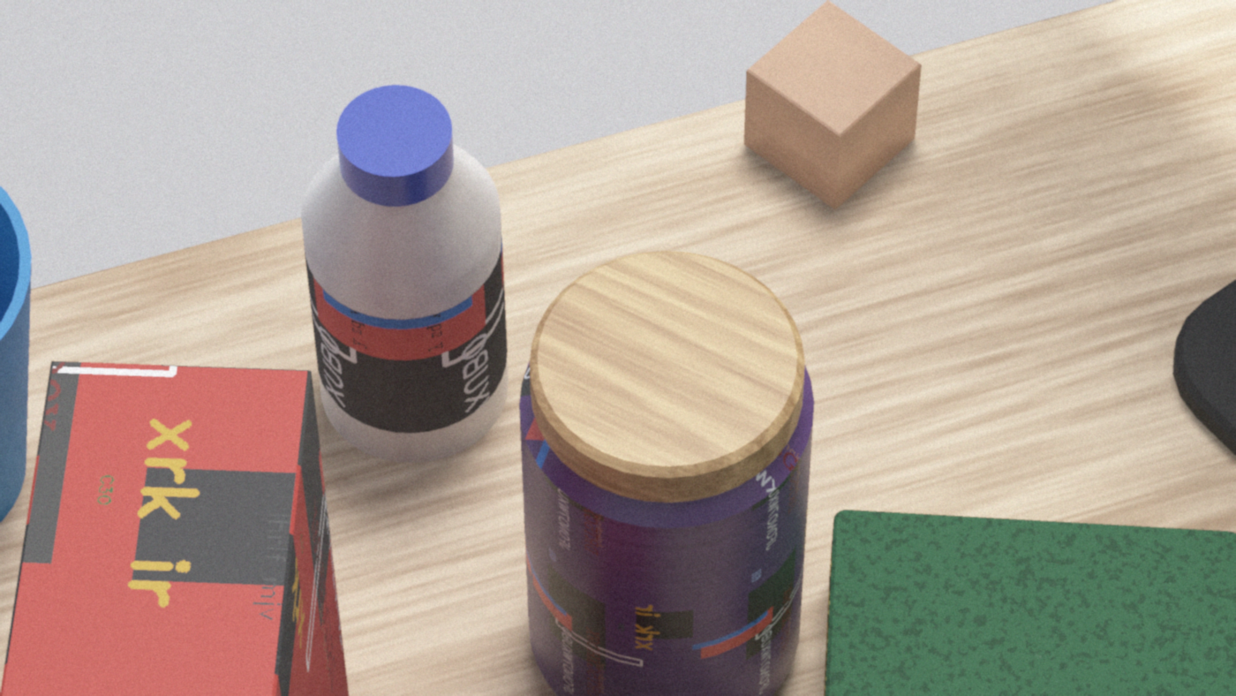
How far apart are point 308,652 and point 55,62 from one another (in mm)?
1189

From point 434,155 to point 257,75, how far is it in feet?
3.522

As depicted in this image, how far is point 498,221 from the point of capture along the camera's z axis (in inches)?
42.36

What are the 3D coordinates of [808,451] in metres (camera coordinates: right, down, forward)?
(0.047, 0.026, 1.006)

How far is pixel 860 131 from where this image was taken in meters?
1.159

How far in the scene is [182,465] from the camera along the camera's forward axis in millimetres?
930

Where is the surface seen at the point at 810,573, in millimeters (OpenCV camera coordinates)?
(53, 62, 1108)

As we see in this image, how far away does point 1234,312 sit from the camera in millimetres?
1145

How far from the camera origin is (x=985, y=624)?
106.2cm

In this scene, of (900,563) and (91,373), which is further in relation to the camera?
(900,563)

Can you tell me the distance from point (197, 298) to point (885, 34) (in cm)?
100.3

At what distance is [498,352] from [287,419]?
0.183 m

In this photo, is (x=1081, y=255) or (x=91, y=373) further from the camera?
(x=1081, y=255)

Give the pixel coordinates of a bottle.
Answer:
(406, 282)

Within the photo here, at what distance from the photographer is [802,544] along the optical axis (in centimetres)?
104.3

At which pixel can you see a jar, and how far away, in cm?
(666, 481), 97.4 cm

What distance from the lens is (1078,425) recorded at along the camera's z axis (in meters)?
1.136

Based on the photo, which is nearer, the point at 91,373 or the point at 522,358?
the point at 91,373

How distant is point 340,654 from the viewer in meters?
1.042
